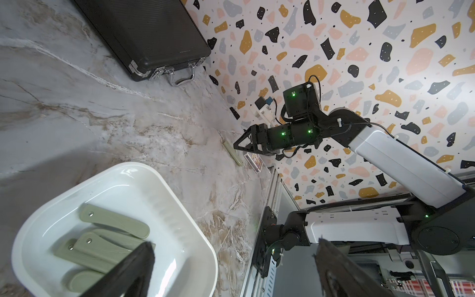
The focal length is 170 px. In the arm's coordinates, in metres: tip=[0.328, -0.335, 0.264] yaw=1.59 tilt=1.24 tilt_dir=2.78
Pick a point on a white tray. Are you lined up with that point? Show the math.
White tray: at (131, 190)
Spot straight below the gripper: (108, 264)
Gap right in the image ≈ -0.002 m
Gap up in the image ≈ 0.103 m
Image right, in the arm's axes = (cos(yaw), sin(yaw)) = (cos(1.59), sin(1.59)) = (-0.019, 1.000)
Image up, in the arm's axes = (-sin(yaw), cos(yaw)) = (-1.000, -0.019)
Move = gap right × image right + gap up × image up = -0.002 × (-0.019, 1.000) + 0.103 × (-1.000, -0.019) = (-0.103, -0.004) m
Goal = tip + move = (0.328, -0.335) + (-0.103, -0.004) = (0.225, -0.339) m
Length of the move = √((-0.103)² + (-0.004)²) = 0.103 m
Lined up (within 0.02 m)? 0.103 ≥ 0.02, so no
